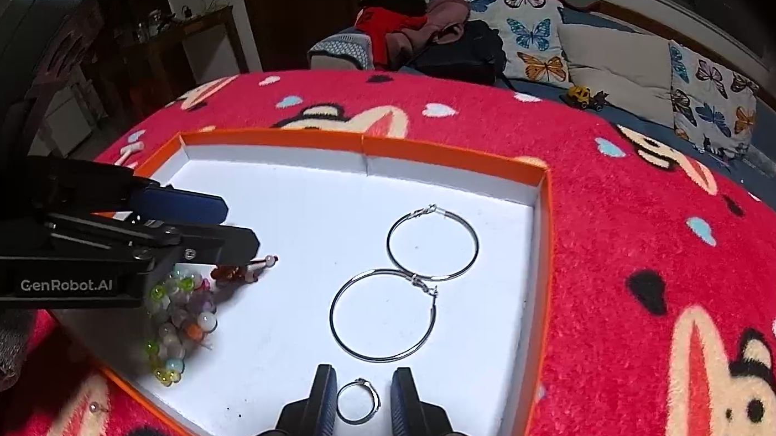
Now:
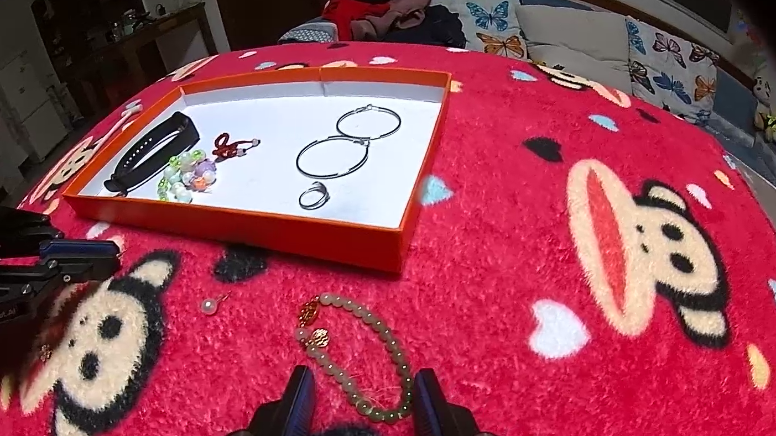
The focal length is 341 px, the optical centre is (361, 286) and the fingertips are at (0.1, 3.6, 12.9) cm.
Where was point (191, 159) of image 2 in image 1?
[181, 290]
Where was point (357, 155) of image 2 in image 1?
[420, 315]
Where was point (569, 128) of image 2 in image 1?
[672, 250]
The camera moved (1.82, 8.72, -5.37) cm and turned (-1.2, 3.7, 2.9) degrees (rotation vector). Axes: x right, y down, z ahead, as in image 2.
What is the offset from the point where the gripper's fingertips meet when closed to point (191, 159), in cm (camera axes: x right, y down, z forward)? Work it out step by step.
Same point in image 1: (181, 290)
Lens distortion: too large to triangulate
Estimated depth ≈ 19.4 cm
Right of the camera ≈ -11.2 cm
Down from the camera ≈ -8.4 cm
From the fingertips = (right, down, depth) - fingertips = (-11.2, -8.4, 19.4) - (0.1, 3.6, 12.9) = (-11.3, -12.0, 6.5) cm
Between the fingers? no
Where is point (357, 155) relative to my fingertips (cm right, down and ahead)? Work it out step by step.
Same point in image 1: (420, 315)
Lens distortion: small
Without the rotation = (420, 315) rotated by (1.2, -3.7, -2.9) degrees = (399, 305)
Shift in y = 305 - 155 = 150 px
Pixels from centre = 305 - 286 = 19 px
Depth = (focal length · move down - pixels from centre · move ahead) / shift = (341 · 8.72 - 19 · (-5.37)) / 150 = (2973.52 - (-102.03)) / 150 = 3075.55 / 150 = 20.5 cm
Right of the camera ≈ -0.3 cm
Down from the camera ≈ -8.3 cm
From the fingertips = (right, down, depth) - fingertips = (-0.3, -8.3, 20.5) - (0.1, 3.6, 12.9) = (-0.4, -11.9, 7.6) cm
Between the fingers? no
